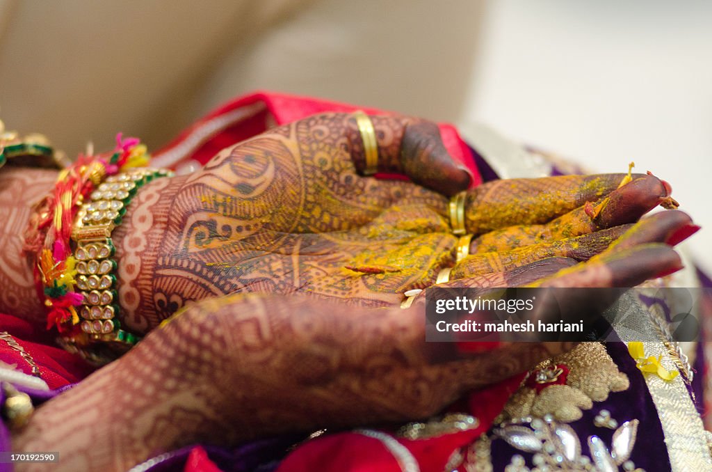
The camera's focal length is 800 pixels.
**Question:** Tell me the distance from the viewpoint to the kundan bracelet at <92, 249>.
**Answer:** 22.8 centimetres

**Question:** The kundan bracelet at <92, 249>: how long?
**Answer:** 6.3 centimetres

